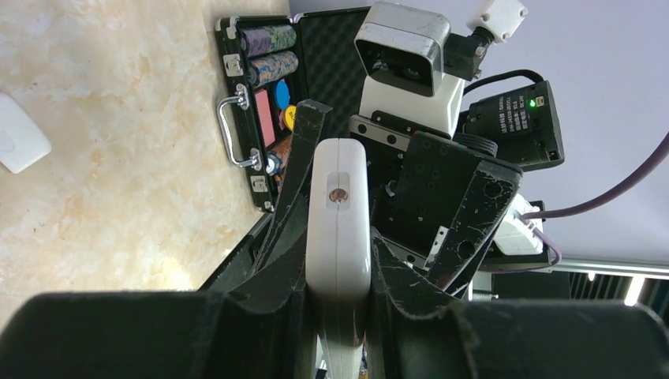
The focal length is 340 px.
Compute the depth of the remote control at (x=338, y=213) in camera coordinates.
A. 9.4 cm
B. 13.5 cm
A
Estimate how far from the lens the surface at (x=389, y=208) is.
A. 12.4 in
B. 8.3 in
B
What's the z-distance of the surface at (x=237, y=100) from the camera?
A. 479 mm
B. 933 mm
A
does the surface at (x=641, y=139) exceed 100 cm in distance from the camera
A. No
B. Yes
A
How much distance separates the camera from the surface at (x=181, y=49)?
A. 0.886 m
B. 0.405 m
B
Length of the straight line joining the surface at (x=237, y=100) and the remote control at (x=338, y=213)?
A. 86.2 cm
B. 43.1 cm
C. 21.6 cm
B
